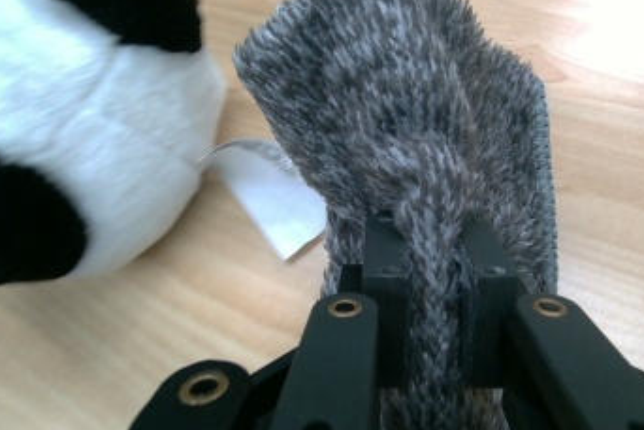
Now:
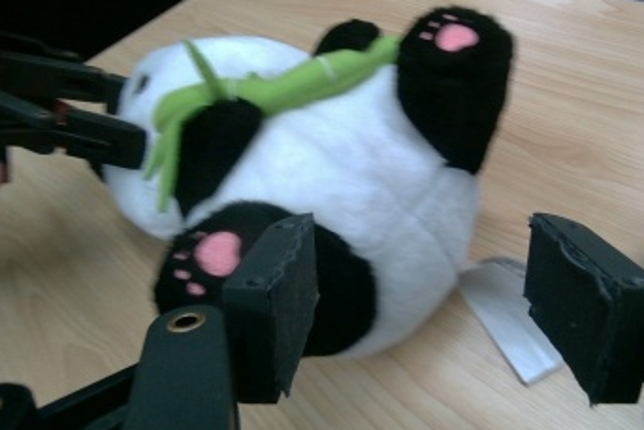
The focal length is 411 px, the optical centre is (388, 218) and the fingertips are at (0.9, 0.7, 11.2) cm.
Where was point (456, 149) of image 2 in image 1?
[128, 21]
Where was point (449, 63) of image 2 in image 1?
out of view
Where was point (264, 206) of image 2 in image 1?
out of view
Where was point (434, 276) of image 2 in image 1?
[146, 170]
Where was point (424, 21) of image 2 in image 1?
out of view
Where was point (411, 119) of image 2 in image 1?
out of view
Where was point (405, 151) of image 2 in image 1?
[57, 33]
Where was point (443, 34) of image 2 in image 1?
out of view
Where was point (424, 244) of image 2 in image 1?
[118, 137]
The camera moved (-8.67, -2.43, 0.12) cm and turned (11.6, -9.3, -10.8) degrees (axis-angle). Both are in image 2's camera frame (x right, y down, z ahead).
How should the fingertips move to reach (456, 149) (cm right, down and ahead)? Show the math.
In image 1: (128, 21)
Lens distortion: small
Corrected for the turn = (128, 21) rotated by (-11.6, 9.3, 10.8) degrees = (256, 93)
Shift in x = 256 - 456 = -200 px
Pixels from centre = 256 - 388 = -132 px
Depth = (focal length · move right - pixels from centre · move ahead) / shift = (411 · (-8.67) - (-132) · 0.12) / (-200) = (-3563.37 - (-15.84)) / (-200) = -3547.53 / (-200) = 17.7 cm
Right of the camera = (x - centre x) · depth / focal length = (456 - 388) · 17.7 / 411 = 2.9 cm
Down from the camera = (y - centre y) · depth / focal length = (149 - 218) · 17.7 / 411 = -3.0 cm
Offset = (right, down, depth) - fingertips = (2.9, -3.0, 17.7) - (0.9, 0.7, 11.2) = (2.0, -3.7, 6.5) cm
Between the fingers? no
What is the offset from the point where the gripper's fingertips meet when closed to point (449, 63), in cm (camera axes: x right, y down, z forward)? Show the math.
In image 1: out of view, so can't triangulate
Depth ≈ 15.3 cm
Right of the camera = (x - centre x) · depth / focal length = (449 - 388) · 15.3 / 411 = 2.3 cm
Down from the camera = (y - centre y) · depth / focal length = (63 - 218) · 15.3 / 411 = -5.8 cm
Offset = (right, down, depth) - fingertips = (2.3, -5.8, 15.3) - (0.9, 0.7, 11.2) = (1.4, -6.5, 4.1) cm
Between the fingers? no
